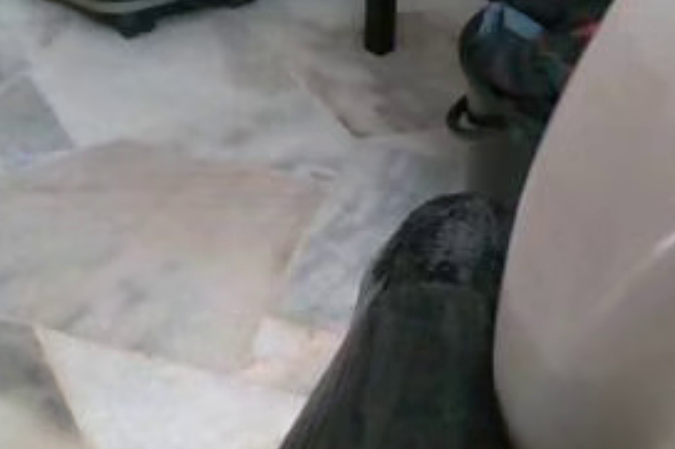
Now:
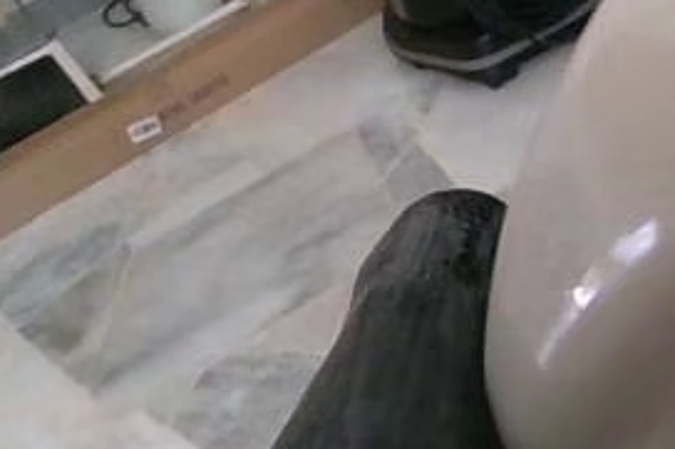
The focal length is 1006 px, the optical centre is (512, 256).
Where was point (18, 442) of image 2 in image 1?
out of view
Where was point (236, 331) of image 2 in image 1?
out of view
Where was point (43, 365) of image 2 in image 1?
out of view
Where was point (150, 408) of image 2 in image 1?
out of view
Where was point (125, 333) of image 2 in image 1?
out of view
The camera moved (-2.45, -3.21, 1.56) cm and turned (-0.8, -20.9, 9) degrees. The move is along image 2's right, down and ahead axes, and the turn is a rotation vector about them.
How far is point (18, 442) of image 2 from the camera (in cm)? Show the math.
Same point in image 1: out of view, so can't triangulate
Depth by eye ~ 122.0 cm
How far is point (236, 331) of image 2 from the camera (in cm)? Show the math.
Same point in image 1: out of view, so can't triangulate
Depth by eye ~ 126.8 cm
